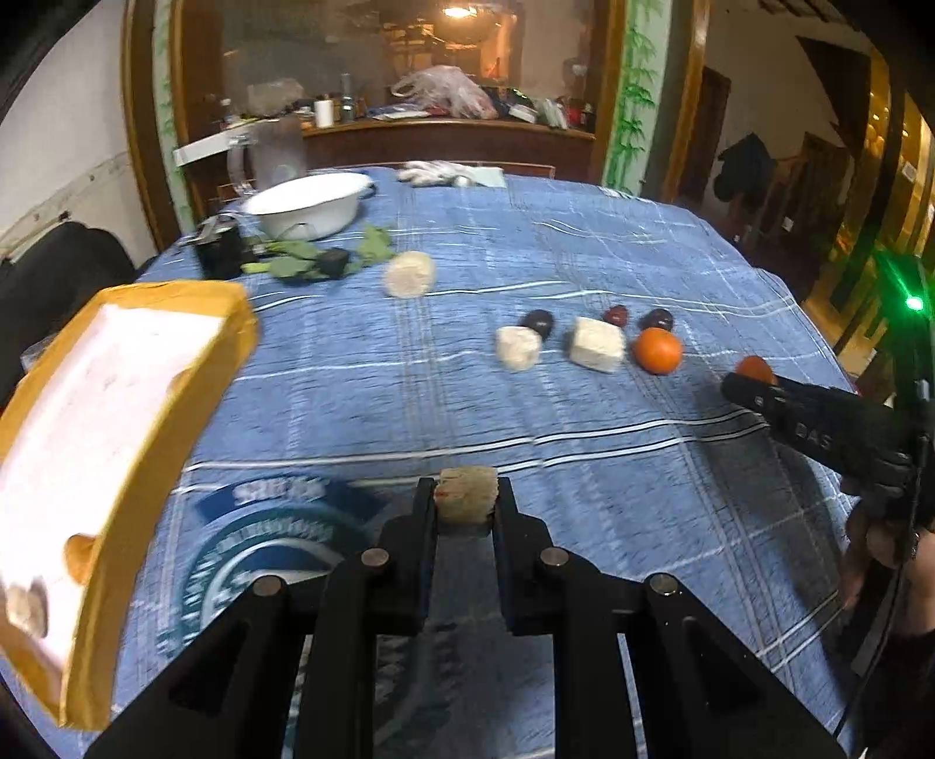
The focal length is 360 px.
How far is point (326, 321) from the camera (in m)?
0.252
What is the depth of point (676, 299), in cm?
31.3
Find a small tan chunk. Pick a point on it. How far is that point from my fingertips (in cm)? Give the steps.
Where the fingertips would meet: pixel (463, 488), depth ≈ 13.1 cm
Small tan chunk: pixel (466, 497), depth ≈ 10.4 cm
Forward = object depth − fingertip depth = 10.4 − 13.1 = -2.7 cm
Right of the fingertips ≈ 0.1 cm
Down from the fingertips ≈ -0.5 cm
Distance = √(forward² + right² + down²) = √((-2.7)² + 0.1² + (-0.5)²) = 2.7 cm
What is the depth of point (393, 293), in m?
0.271
